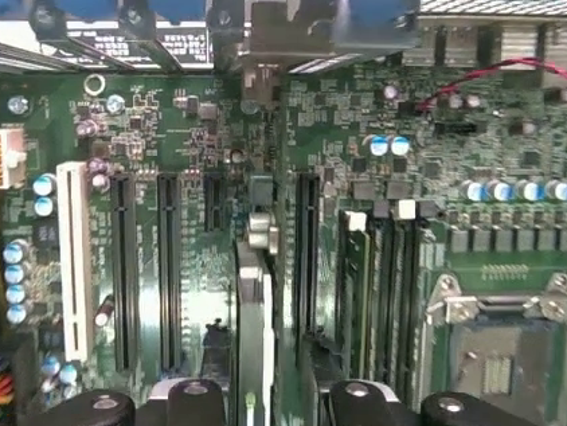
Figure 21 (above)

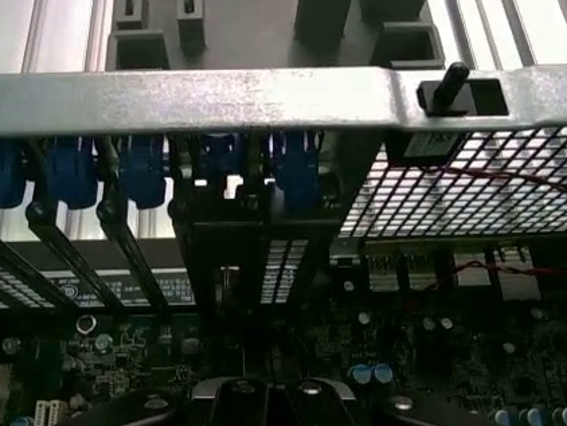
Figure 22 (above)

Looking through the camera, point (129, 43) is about 27.5 centimetres away.
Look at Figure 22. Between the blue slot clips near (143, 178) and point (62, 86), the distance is 3.3 centimetres.
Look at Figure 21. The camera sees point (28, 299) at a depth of 23.1 centimetres.
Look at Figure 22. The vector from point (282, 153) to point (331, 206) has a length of 2.2 centimetres.
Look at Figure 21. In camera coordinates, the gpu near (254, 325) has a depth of 16.0 centimetres.
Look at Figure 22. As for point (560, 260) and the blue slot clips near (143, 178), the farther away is point (560, 260).
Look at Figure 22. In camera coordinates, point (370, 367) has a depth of 24.0 centimetres.
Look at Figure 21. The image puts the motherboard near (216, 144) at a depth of 23.0 centimetres.
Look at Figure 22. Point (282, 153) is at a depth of 14.2 centimetres.
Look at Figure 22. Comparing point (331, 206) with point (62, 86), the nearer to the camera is point (62, 86).
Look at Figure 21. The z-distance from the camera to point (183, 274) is 23.9 centimetres.
